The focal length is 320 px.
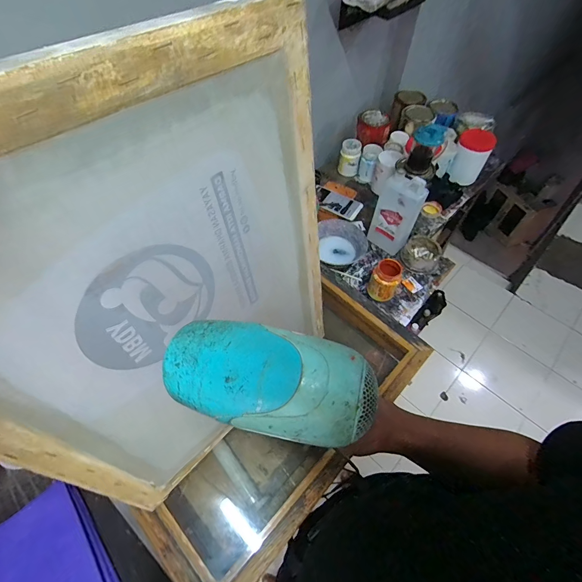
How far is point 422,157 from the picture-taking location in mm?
833

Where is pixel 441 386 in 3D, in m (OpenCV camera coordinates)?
(0.680, 0.433, 1.454)

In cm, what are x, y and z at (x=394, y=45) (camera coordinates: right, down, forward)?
(35.7, -84.5, 110.6)

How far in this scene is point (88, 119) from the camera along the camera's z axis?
0.177 meters

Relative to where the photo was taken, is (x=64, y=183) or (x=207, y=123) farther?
(x=207, y=123)

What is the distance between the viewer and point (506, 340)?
157.3 cm

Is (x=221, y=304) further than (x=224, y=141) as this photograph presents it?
Yes

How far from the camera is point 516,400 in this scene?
1467mm

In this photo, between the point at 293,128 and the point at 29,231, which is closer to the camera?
the point at 29,231

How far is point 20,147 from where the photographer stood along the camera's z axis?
16.3cm

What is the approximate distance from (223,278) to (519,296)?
6.254 ft

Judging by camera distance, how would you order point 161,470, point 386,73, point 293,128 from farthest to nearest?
1. point 386,73
2. point 161,470
3. point 293,128

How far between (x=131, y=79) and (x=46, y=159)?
0.065 metres

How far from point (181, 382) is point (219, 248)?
0.126 metres

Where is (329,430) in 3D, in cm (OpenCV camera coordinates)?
(2.3, 8.3, 19.0)

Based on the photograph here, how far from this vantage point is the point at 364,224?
3.125 feet

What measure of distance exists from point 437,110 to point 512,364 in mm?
1195

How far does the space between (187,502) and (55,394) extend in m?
0.411

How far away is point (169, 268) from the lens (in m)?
0.263

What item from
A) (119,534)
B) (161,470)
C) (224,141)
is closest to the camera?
(224,141)

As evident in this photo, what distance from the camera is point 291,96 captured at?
27.0cm

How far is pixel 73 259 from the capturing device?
0.673 feet

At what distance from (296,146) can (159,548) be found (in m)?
0.513
